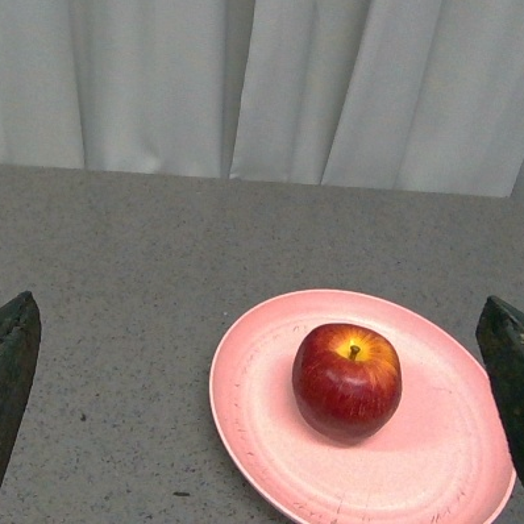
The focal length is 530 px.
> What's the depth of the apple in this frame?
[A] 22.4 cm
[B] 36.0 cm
[B] 36.0 cm
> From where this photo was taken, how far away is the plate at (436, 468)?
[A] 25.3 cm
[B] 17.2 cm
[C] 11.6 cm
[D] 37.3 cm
[D] 37.3 cm
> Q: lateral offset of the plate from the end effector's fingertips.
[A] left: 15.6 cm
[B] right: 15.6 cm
[B] right: 15.6 cm
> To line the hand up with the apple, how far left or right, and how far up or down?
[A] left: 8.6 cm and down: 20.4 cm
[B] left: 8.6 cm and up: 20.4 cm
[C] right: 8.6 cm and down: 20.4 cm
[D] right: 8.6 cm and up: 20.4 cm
[C] right: 8.6 cm and down: 20.4 cm
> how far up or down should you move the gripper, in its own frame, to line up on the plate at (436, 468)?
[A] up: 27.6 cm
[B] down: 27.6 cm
[B] down: 27.6 cm
